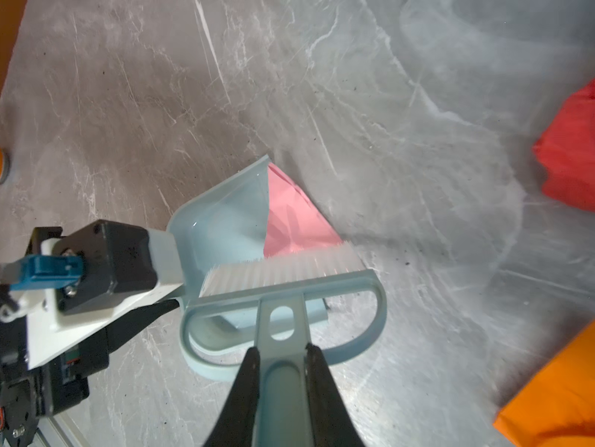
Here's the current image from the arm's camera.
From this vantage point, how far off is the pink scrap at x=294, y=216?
Roughly 8.0 inches from the viewpoint.

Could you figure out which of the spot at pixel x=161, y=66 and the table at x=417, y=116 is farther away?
The spot at pixel x=161, y=66 lies farther out.

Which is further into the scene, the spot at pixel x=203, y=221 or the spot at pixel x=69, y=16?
That's the spot at pixel x=69, y=16.

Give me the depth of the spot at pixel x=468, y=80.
Approximately 6.7 inches.

